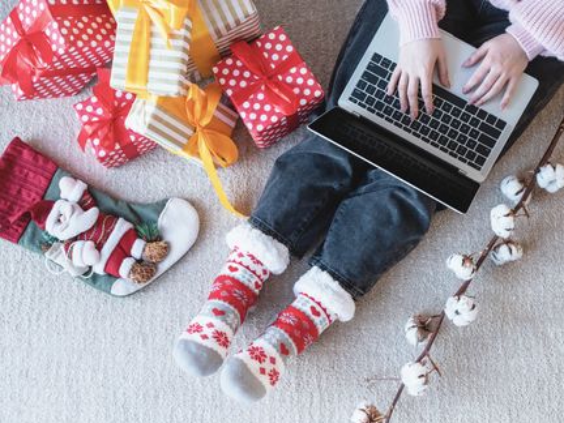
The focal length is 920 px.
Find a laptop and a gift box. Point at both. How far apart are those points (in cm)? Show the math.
Laptop: pixel (426, 137), depth ~ 167.2 cm
Gift box: pixel (191, 128), depth ~ 177.1 cm
Difference in the image plane ~ 44.1 cm
Depth difference = 177.1 - 167.2 = 9.9 cm
Straight-line distance = sqrt(difference in the image plane**2 + depth difference**2) = sqrt(44.1**2 + 9.9**2) = 45.2 cm
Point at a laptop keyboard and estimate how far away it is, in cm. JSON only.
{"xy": [436, 127], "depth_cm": 166.9}
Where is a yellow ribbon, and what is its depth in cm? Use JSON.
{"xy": [209, 137], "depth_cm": 179.3}
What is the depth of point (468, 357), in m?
1.859
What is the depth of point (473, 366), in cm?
185.7
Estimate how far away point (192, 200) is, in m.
1.899
